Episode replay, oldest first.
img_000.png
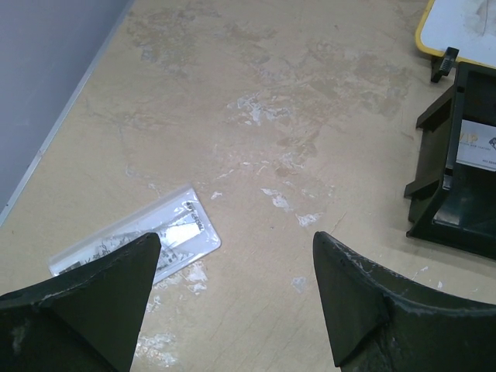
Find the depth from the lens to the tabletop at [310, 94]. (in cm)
38.1 centimetres
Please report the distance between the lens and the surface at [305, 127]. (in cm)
36.9 centimetres
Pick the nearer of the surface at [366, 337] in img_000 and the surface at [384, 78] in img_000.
The surface at [366, 337] in img_000
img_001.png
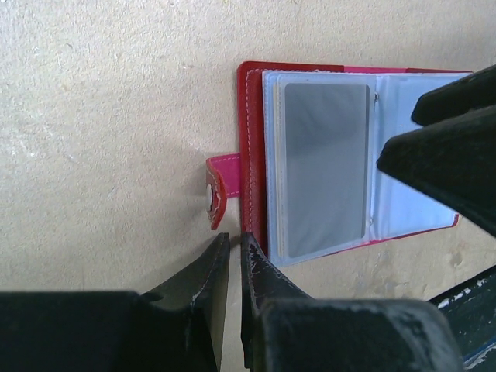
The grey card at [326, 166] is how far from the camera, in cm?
15.6 centimetres
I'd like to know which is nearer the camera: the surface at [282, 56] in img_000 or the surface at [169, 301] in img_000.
The surface at [169, 301] in img_000
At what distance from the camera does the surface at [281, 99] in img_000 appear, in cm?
37.9 centimetres
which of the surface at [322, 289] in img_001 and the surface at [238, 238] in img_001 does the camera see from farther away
The surface at [322, 289] in img_001
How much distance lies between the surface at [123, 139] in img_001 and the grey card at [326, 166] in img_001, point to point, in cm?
9.7 centimetres
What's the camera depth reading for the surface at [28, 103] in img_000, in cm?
36.0 centimetres
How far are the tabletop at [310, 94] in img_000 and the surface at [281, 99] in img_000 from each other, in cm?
3.8 centimetres
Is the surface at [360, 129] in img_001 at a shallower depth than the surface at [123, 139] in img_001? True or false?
False
